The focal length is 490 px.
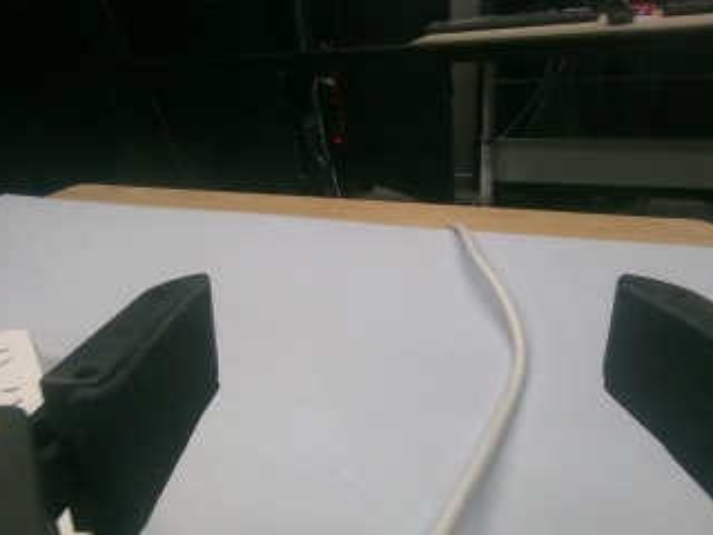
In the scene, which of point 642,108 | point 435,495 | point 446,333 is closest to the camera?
point 435,495

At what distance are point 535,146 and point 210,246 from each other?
1.493 m

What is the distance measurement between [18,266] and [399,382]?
37.7cm

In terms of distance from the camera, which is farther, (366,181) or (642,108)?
(366,181)

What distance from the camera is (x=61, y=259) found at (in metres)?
0.439

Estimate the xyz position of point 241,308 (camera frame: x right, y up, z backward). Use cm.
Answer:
(-8.0, -2.9, -33.8)

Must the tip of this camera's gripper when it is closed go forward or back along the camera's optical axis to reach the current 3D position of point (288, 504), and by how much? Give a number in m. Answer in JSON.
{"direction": "forward", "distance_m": 0.088}

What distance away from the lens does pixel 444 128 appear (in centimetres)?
183.9

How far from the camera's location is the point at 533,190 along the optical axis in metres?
1.921

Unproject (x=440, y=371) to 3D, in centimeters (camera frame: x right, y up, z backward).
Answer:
(4.5, -5.6, -26.4)

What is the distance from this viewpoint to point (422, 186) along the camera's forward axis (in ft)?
6.730

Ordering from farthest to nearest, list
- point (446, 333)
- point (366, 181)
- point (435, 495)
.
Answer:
point (366, 181) > point (446, 333) > point (435, 495)

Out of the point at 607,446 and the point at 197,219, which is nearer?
the point at 607,446

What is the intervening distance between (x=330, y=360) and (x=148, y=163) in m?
1.284

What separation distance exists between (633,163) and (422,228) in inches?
56.74

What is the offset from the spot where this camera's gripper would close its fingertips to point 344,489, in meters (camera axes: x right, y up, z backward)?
(-0.014, -0.087, -0.092)

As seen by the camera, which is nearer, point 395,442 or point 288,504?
point 288,504

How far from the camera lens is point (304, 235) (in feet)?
1.429

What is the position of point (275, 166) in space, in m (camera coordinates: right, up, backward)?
(-0.304, 0.380, -1.815)

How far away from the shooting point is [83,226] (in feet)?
1.678

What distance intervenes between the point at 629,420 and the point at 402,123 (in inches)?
74.02

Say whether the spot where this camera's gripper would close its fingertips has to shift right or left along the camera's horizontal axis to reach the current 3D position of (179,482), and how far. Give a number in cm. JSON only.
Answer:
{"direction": "left", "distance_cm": 8.7}

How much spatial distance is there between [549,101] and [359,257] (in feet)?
6.235

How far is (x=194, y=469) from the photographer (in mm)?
220

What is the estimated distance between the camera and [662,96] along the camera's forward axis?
71.80 inches

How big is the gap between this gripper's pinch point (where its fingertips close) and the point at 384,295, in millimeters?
225

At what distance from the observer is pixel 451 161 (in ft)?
6.198
